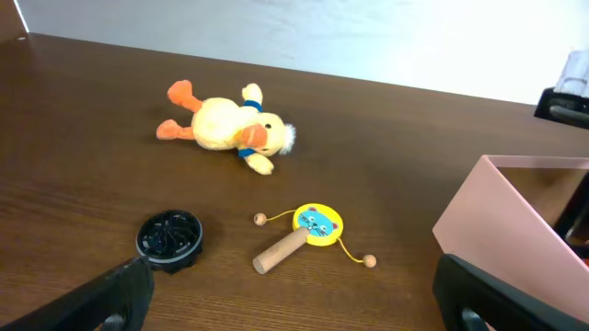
From the viewpoint of this photo, the point at (397, 236) is thirty centimetres away.
The point at (570, 147) is at a depth of forty-nine centimetres.
The real-world distance between the point at (570, 147) and the point at (63, 158) is approximately seventy-three centimetres.
Seen from the camera, of the point at (63, 158) and the point at (77, 241) the further one is the point at (63, 158).
Between the point at (308, 120) and the point at (370, 310), the object deeper in the scene is the point at (308, 120).
The picture puts the point at (261, 286) at a depth of twenty-four centimetres.
